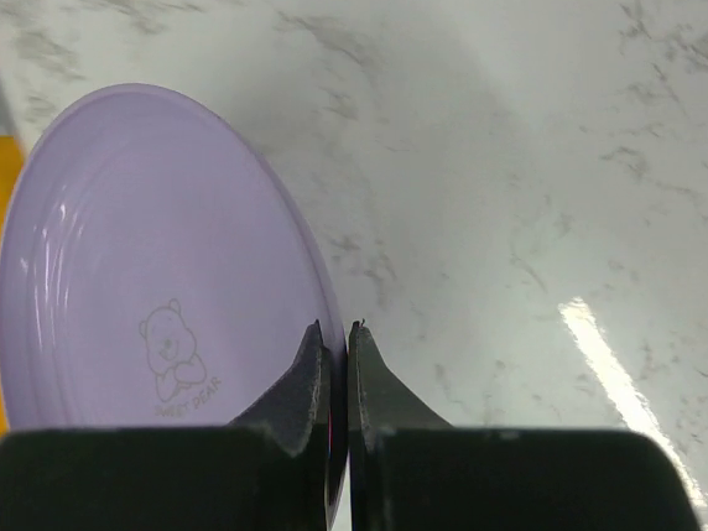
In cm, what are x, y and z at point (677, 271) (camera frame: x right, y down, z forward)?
(14.9, 0.3, 22.2)

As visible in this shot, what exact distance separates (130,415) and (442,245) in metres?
0.17

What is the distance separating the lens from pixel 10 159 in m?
0.34

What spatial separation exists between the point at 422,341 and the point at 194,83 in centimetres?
21.2

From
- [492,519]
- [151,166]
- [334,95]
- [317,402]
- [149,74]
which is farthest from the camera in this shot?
[149,74]

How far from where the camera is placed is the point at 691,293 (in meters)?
0.22

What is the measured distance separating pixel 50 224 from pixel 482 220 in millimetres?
203

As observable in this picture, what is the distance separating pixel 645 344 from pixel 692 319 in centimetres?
2.2

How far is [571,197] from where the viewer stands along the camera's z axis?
235 mm

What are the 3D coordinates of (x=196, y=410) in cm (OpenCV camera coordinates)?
(-6.3, 5.8, 19.0)

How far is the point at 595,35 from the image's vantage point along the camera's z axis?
23.0 cm

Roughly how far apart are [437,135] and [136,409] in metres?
0.20

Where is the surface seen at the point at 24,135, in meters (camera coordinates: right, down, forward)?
(-0.245, -0.097, 0.353)

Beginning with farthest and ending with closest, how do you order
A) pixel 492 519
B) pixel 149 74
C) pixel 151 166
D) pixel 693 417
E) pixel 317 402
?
pixel 149 74 → pixel 693 417 → pixel 151 166 → pixel 317 402 → pixel 492 519

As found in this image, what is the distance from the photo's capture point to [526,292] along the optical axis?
0.24 meters

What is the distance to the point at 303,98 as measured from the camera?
27.9cm

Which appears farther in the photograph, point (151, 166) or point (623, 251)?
point (623, 251)

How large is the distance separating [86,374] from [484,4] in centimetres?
26.4

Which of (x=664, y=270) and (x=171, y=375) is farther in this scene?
(x=664, y=270)

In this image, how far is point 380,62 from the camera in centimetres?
26.4

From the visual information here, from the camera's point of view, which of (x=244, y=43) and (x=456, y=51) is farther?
(x=244, y=43)

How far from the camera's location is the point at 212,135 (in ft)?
0.55

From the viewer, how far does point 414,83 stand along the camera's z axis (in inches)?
10.18
